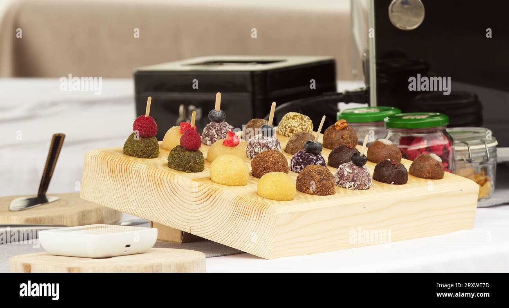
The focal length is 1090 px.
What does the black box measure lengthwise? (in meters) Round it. 0.29 meters, roughly.
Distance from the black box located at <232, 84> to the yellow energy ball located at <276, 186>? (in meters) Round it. It comes to 0.51 meters.
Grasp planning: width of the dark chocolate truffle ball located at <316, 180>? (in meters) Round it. The dark chocolate truffle ball located at <316, 180>: about 0.04 meters.
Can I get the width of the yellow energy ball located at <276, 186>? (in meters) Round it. Somewhere near 0.04 meters.
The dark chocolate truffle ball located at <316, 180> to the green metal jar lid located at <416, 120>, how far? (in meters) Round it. About 0.21 meters, straight-line.
